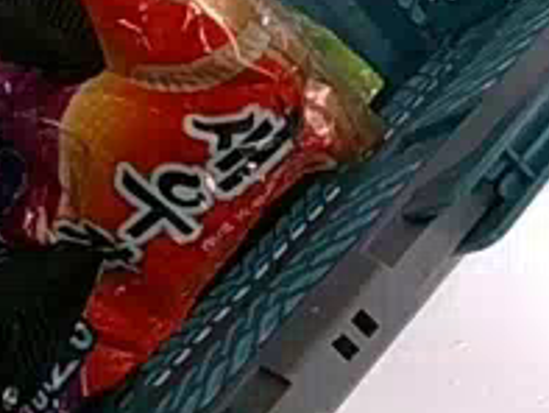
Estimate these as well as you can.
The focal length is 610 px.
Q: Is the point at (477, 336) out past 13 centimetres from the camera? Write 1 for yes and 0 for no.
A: 1
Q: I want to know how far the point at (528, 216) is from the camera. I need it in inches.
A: 11.4
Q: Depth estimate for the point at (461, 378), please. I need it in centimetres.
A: 27.9
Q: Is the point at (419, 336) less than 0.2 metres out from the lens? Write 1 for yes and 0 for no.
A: 0
